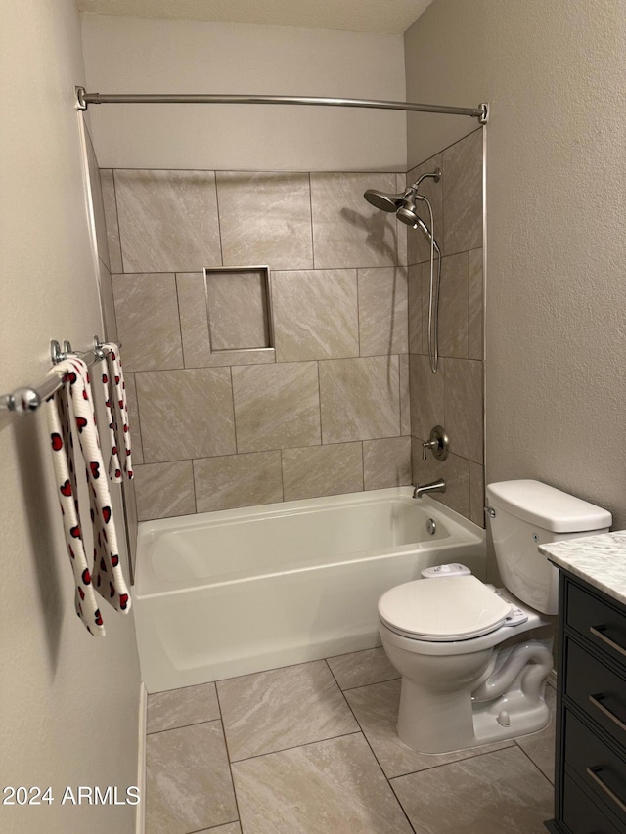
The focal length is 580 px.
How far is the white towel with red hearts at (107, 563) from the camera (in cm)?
80.9
